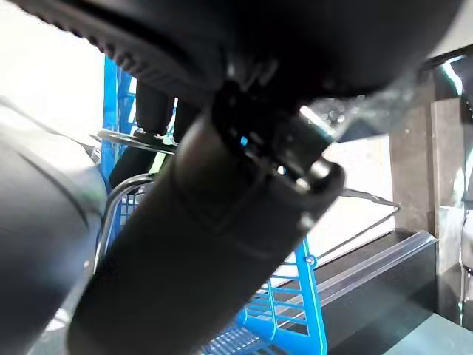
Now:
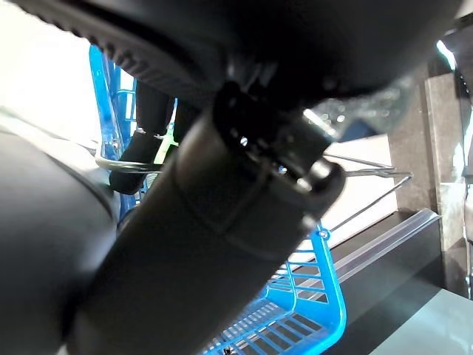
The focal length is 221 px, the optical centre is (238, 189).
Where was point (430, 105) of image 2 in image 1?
[435, 128]
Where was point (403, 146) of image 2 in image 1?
[404, 167]
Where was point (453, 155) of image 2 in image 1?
[454, 179]
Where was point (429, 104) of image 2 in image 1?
[434, 127]
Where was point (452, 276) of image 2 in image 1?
[445, 301]
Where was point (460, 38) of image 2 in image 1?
[468, 63]
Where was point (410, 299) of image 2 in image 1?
[401, 321]
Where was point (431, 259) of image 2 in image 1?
[424, 282]
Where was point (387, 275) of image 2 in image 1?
[380, 297]
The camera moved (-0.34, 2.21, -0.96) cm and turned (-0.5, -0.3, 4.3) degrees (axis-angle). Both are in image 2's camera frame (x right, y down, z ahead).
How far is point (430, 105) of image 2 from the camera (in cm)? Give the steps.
In image 1: (435, 128)
Lens distortion: small
Without the rotation = (435, 128) rotated by (0.5, 0.3, -4.3) degrees = (432, 111)
Shift in y = 111 - 105 = 6 px, too small to triangulate
Estimated depth ≈ 67.4 cm
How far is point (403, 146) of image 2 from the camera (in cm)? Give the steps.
In image 1: (404, 167)
Lens distortion: small
Without the rotation = (404, 167) rotated by (0.5, 0.3, -4.3) degrees = (404, 152)
Shift in y = 152 - 146 = 6 px, too small to triangulate
Estimated depth ≈ 79.1 cm
